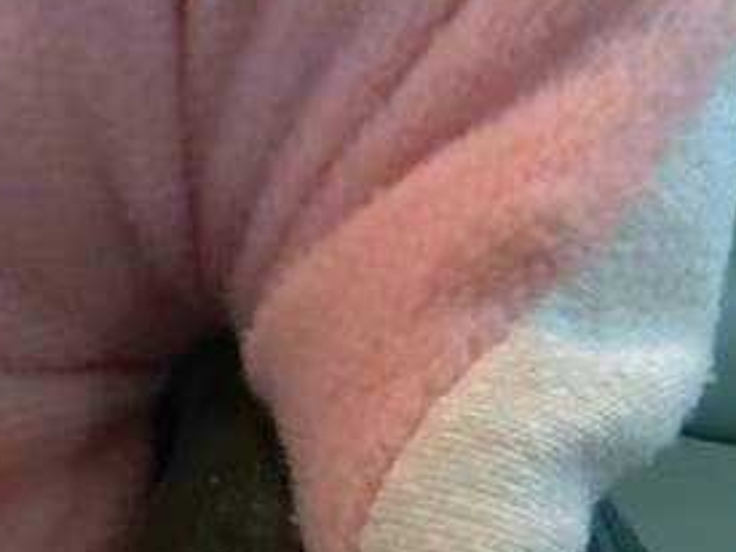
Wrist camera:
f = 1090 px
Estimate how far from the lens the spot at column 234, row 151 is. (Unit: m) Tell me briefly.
Roughly 0.077m.
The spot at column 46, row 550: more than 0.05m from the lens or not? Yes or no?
Yes.
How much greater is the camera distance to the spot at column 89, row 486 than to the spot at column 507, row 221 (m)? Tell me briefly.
0.021m, approximately.
